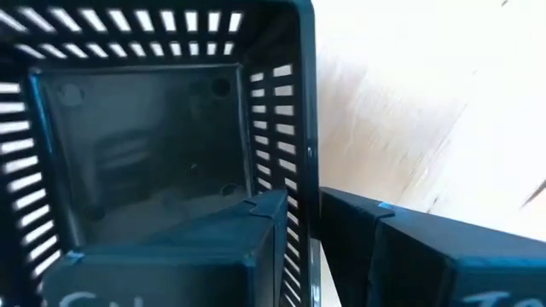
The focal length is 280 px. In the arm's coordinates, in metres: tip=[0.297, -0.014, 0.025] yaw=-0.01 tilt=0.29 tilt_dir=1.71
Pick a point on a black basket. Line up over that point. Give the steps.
Black basket: pixel (158, 93)
Spot straight below the gripper: (301, 204)
Gap right in the picture: about -0.068 m
Gap up in the picture: about 0.048 m
Picture right, in the arm's axes = (cos(yaw), sin(yaw)) = (cos(-0.01), sin(-0.01)) = (1.000, -0.010)
Picture up, in the arm's axes = (-sin(yaw), cos(yaw)) = (0.010, 1.000)
Move = gap right * picture right + gap up * picture up = -0.068 * (1.000, -0.010) + 0.048 * (0.010, 1.000) = (-0.068, 0.049) m
Goal = tip + move = (0.297, -0.014) + (-0.068, 0.049) = (0.229, 0.035) m
Length of the move = sqrt((-0.068)^2 + 0.049^2) = 0.084 m
Lined up before moving (within 0.02 m)? 0.084 >= 0.02, so no
